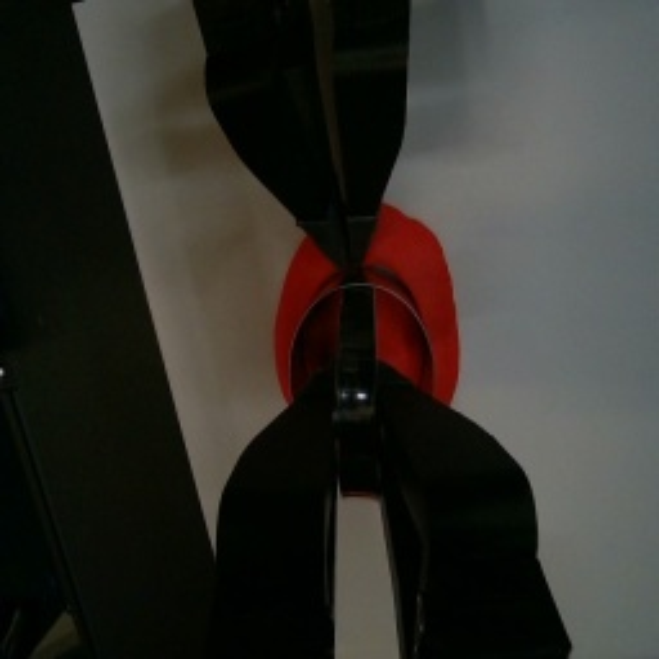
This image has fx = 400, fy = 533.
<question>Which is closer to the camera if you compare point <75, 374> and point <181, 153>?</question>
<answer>Point <181, 153>.</answer>
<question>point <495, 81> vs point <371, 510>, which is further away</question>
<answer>Point <371, 510>.</answer>
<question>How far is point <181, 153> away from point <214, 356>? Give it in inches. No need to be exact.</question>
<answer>About 3 inches.</answer>
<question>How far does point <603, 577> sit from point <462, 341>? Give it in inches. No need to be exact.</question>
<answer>About 5 inches.</answer>
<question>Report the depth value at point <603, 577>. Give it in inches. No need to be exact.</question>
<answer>About 8 inches.</answer>
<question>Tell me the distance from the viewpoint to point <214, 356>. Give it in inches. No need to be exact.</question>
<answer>About 9 inches.</answer>
